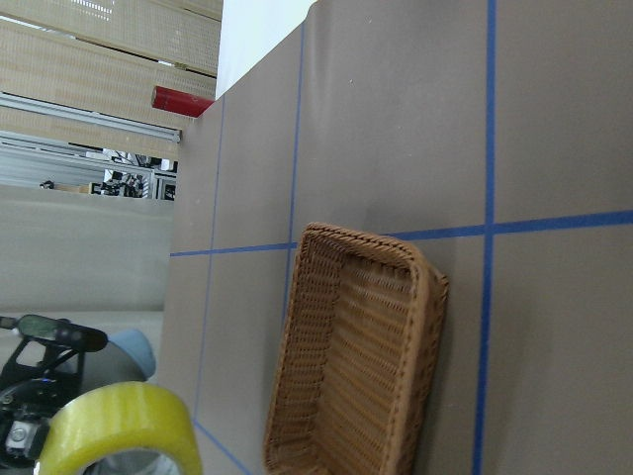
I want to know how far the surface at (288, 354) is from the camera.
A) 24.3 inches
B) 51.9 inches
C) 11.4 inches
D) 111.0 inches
A
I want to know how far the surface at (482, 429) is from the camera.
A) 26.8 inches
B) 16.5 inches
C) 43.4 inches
B
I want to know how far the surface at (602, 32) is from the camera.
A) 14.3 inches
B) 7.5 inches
A
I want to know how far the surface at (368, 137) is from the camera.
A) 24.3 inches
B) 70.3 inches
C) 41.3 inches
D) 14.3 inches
A
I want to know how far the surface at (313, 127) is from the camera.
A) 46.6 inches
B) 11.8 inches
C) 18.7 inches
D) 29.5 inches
D
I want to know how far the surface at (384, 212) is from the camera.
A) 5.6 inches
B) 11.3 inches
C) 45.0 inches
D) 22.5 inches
D
